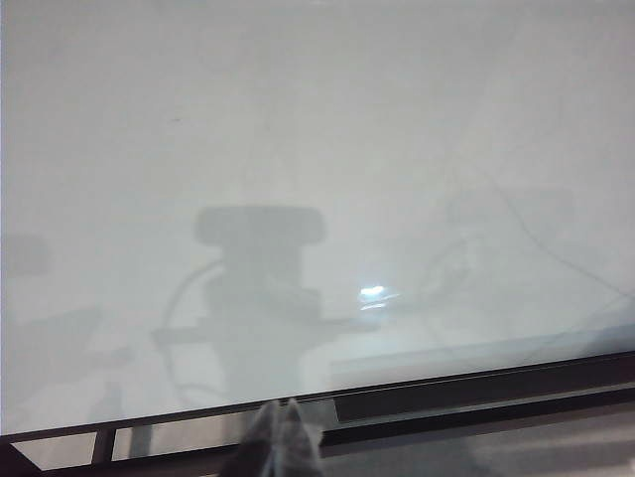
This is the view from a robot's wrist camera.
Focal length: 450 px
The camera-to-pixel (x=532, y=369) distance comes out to 0.510 meters.
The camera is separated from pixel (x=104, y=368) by 0.352 meters.
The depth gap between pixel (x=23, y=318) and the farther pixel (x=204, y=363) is 0.075 meters.
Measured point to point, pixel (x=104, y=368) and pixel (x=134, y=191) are 0.172 meters apart.
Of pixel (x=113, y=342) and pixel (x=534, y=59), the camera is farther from pixel (x=113, y=342).
